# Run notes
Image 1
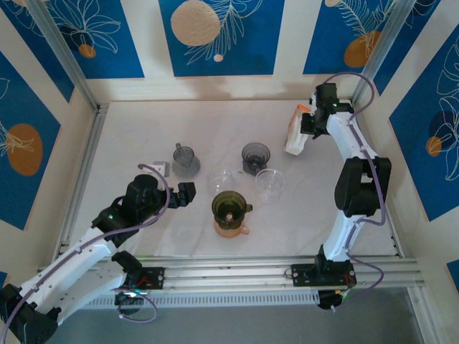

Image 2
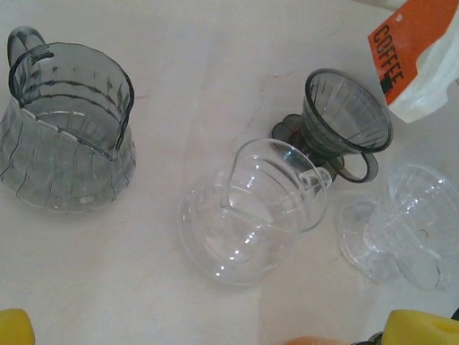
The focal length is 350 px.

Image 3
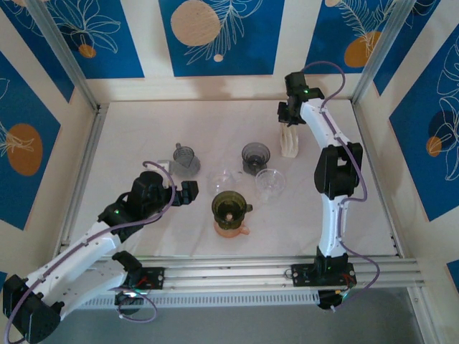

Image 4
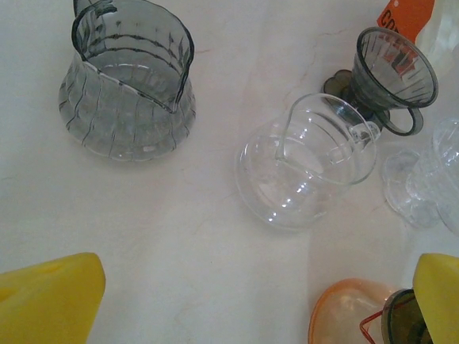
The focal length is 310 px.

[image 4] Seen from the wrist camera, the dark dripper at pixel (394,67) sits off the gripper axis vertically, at 3 millimeters up.
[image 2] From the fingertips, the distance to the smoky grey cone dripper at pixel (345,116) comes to 365 millimeters.
